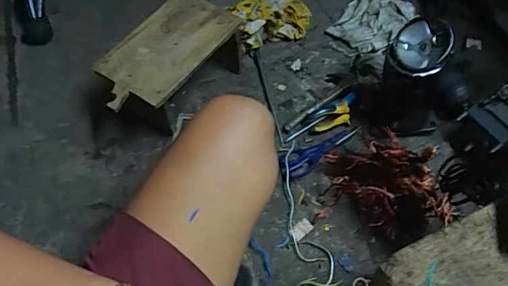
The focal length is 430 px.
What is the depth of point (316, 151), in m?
0.93
